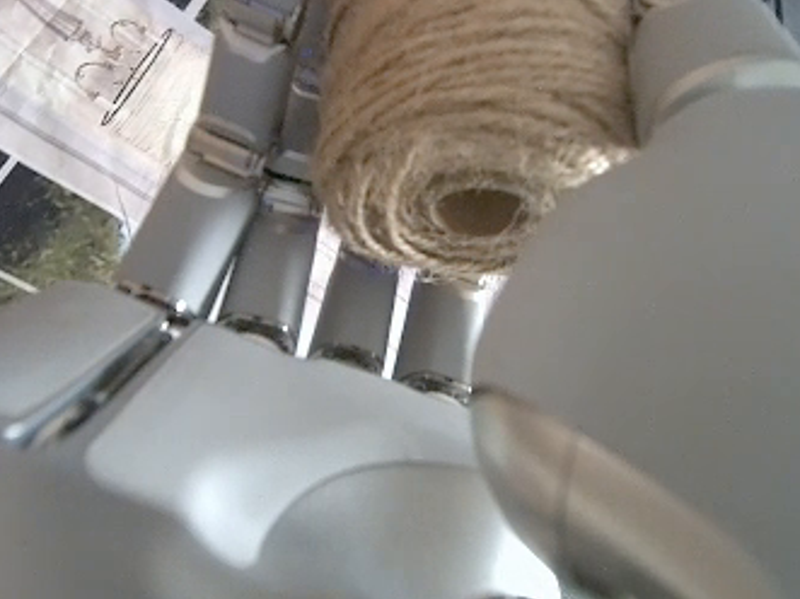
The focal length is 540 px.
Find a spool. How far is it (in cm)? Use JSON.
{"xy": [484, 8], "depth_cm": 8.3}
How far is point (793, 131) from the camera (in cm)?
5.7
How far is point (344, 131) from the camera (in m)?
0.09
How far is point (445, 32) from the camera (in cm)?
8.2
